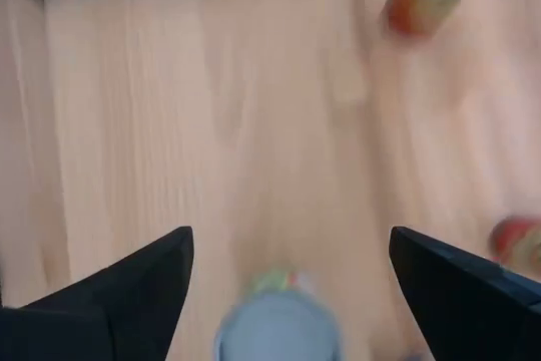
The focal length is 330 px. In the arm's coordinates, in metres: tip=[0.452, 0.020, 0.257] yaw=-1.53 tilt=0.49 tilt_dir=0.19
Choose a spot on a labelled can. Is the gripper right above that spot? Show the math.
Labelled can: pixel (416, 16)
Spot straight below the gripper: (295, 230)
Offset right in the picture ≈ 0.124 m
Offset up in the picture ≈ 0.213 m
Picture right, in the arm's axes = (cos(yaw), sin(yaw)) = (cos(-1.53), sin(-1.53)) = (0.041, -0.999)
Picture up, in the arm's axes = (-sin(yaw), cos(yaw)) = (0.999, 0.041)
Move = offset right × picture right + offset up × picture up = 0.124 × (0.041, -0.999) + 0.213 × (0.999, 0.041) = (0.218, -0.115) m
New position = tip + move = (0.452, 0.020) + (0.218, -0.115) = (0.670, -0.095) m
Distance to move = √(0.218² + (-0.115)²) = 0.246 m
Lined up (within 0.02 m)? 0.246 ≥ 0.02, so no
